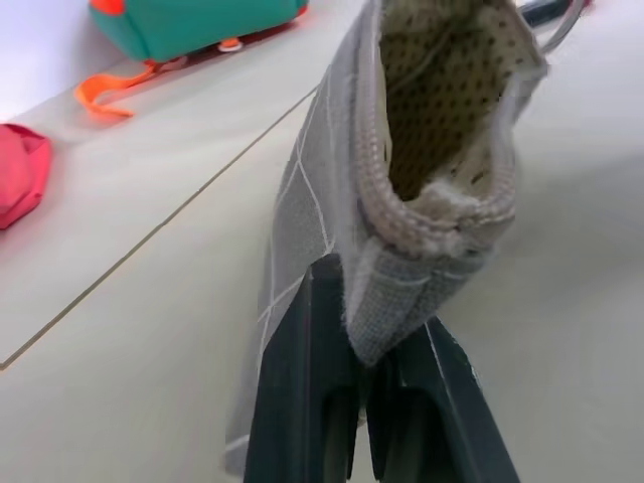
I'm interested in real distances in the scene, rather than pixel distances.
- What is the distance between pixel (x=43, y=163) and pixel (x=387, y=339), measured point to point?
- 36.4 cm
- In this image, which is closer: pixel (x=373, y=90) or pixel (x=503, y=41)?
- pixel (x=373, y=90)
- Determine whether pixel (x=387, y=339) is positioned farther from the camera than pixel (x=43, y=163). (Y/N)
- N
